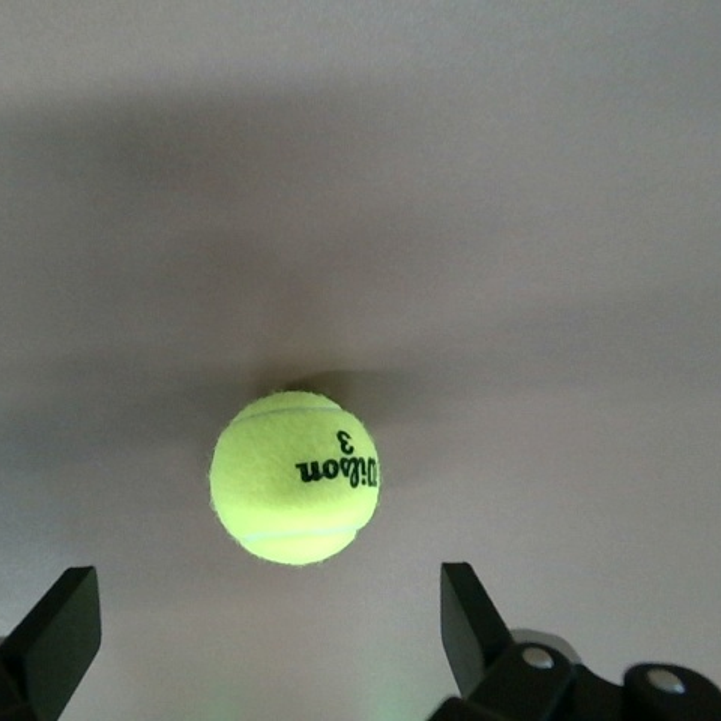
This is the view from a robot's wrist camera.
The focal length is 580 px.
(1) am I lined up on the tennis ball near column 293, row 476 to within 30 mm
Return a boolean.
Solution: true
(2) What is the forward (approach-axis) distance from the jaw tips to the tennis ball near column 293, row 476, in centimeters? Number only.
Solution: 3.6
